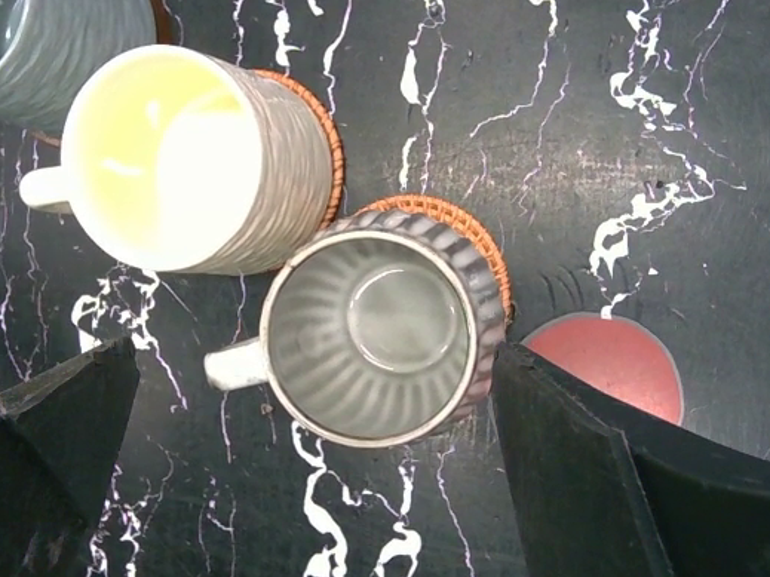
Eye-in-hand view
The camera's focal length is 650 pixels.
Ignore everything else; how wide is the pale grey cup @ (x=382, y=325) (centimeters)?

9.0 centimeters

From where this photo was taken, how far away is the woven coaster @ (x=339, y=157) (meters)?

0.327 meters

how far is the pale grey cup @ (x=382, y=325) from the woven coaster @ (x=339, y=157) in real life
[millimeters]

88 millimeters

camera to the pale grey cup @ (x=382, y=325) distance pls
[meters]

0.319 meters

